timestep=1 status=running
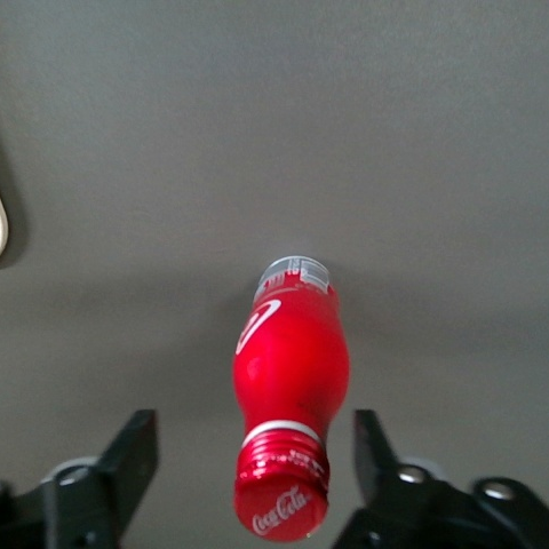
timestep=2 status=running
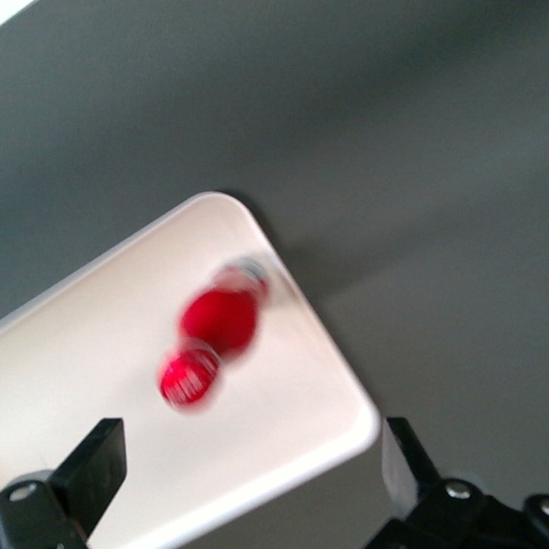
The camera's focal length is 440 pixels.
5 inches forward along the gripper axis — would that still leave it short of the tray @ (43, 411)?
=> yep
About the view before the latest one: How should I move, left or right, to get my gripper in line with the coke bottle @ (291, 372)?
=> right
